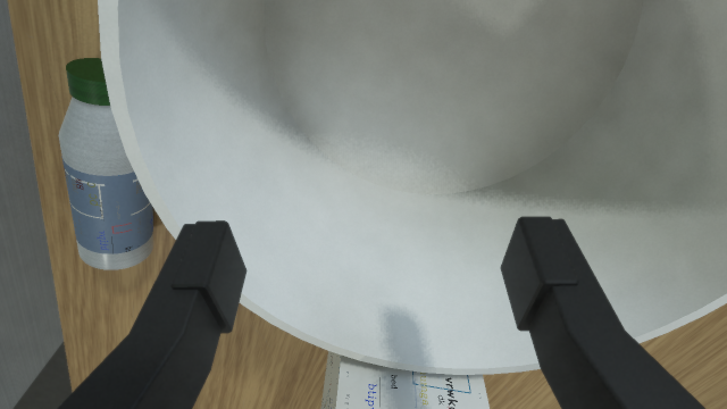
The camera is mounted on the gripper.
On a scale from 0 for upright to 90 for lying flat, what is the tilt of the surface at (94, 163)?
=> 77 degrees
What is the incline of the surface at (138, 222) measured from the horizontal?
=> 64 degrees
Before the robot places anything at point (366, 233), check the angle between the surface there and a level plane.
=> 85 degrees
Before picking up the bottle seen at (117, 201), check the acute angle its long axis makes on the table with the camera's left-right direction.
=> 74 degrees
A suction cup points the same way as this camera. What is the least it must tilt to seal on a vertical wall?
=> 54 degrees
